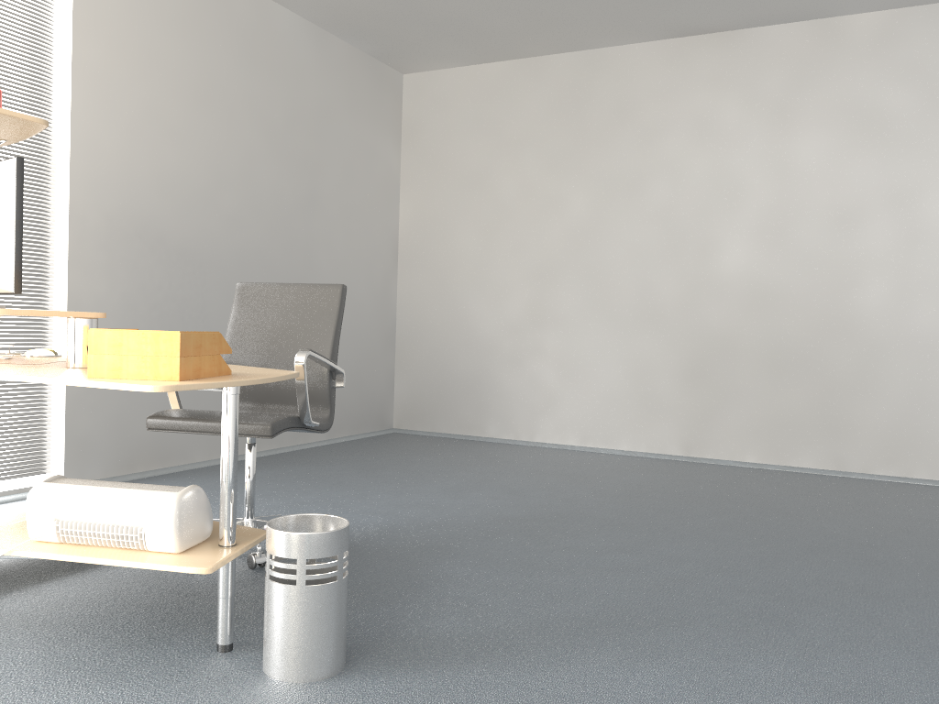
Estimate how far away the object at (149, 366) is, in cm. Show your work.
Opposite edges: (86, 367), (229, 368)
Physical span ≈ 36.1 cm
Span in the image = √((229 - 86)² + (368 - 367)²) = 143 px
Focal length ≈ 810 px
Depth = focal length · physical span / span in the image = 810 · 36.1 / 143 = 204.5 cm
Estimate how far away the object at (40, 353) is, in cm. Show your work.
Opposite edges: (23, 353), (59, 353)
Physical span ≈ 13.1 cm
Span in the image = 59 - 23 = 36 px
Depth = focal length · physical span / span in the image = 810 · 13.1 / 36 = 294.8 cm
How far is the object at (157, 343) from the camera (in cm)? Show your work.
Opposite edges: (84, 340), (229, 345)
Physical span ≈ 36.5 cm
Span in the image = √((229 - 84)² + (345 - 340)²) = 145 px
Depth = focal length · physical span / span in the image = 810 · 36.5 / 145 = 203.9 cm
